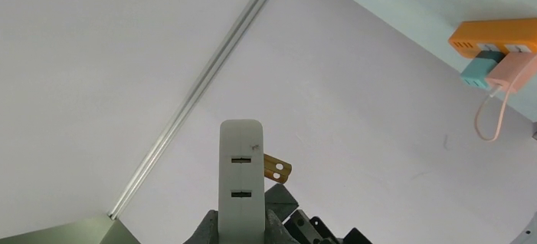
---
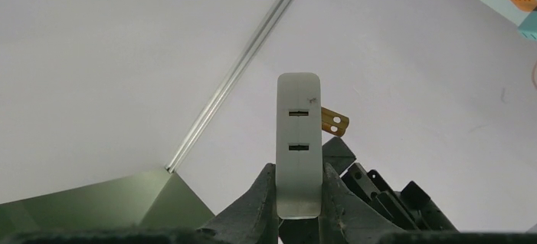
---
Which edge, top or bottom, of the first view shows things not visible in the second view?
Top.
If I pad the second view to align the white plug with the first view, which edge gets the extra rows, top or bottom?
Top.
